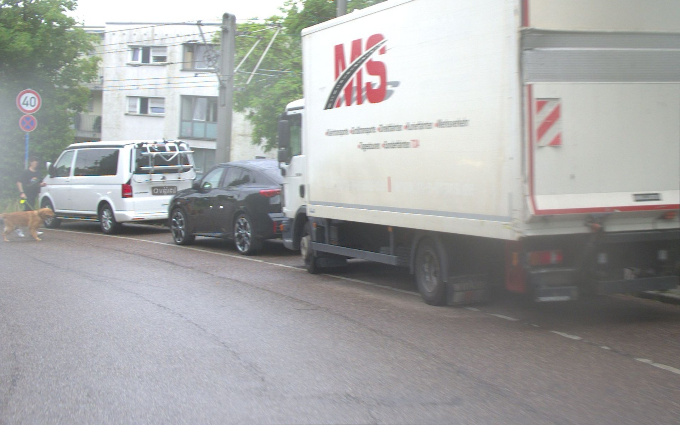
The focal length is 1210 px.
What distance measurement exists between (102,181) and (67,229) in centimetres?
178

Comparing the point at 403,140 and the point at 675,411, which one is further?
the point at 403,140

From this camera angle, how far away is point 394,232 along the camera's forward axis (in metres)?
16.2

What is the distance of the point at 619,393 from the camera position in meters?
8.33

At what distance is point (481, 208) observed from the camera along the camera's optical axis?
11.5 m

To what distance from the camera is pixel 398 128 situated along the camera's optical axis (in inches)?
537

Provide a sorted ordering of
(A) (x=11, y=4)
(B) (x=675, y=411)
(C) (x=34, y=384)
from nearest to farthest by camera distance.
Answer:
(B) (x=675, y=411)
(C) (x=34, y=384)
(A) (x=11, y=4)

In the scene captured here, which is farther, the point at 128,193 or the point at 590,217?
the point at 128,193

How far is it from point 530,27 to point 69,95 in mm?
23711

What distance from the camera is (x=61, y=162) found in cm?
2770

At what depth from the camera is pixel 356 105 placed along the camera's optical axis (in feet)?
48.9

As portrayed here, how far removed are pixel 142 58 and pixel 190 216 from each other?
45118 mm

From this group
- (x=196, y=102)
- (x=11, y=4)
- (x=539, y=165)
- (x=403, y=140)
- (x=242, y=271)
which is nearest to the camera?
(x=539, y=165)

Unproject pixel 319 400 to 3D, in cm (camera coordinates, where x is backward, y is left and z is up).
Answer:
(-824, 12, -130)

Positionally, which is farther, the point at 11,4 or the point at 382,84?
the point at 11,4

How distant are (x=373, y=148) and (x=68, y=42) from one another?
17919mm

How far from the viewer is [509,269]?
42.2 ft

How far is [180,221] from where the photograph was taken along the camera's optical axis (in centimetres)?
2289

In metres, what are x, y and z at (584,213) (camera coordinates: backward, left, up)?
(-10.86, -2.21, -0.04)

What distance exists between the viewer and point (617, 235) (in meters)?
10.9

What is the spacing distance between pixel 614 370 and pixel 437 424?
2.19 metres

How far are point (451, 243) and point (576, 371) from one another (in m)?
3.81

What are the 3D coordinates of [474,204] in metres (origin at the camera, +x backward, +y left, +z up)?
(-11.91, -1.34, 0.03)
